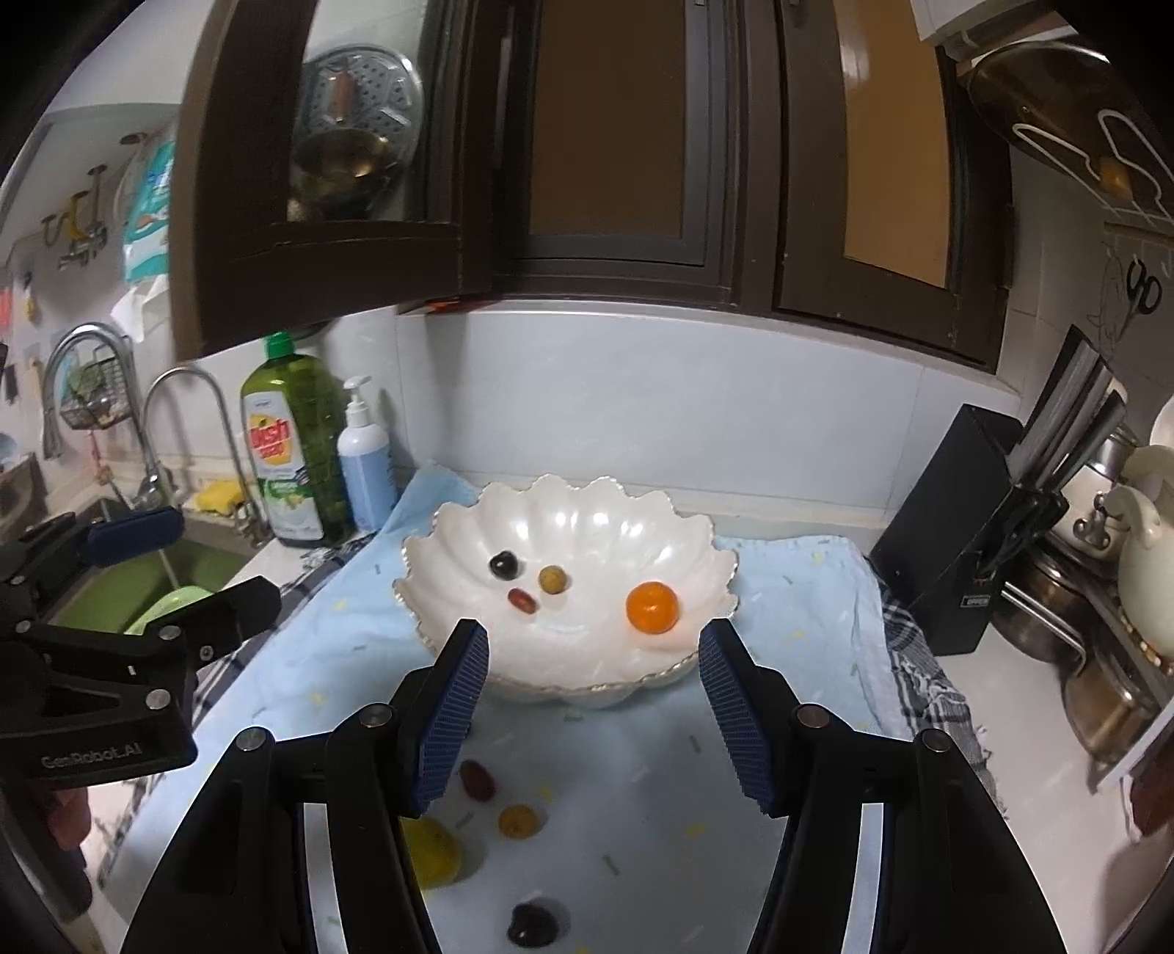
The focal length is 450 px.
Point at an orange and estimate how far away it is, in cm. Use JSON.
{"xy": [654, 607], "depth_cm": 35.7}
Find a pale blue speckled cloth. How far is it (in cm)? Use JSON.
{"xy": [650, 853], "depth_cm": 21.0}
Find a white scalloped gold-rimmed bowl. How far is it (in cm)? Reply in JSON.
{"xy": [580, 650], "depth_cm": 35.5}
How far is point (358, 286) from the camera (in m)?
0.277
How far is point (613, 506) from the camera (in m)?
0.477
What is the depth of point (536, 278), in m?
0.522
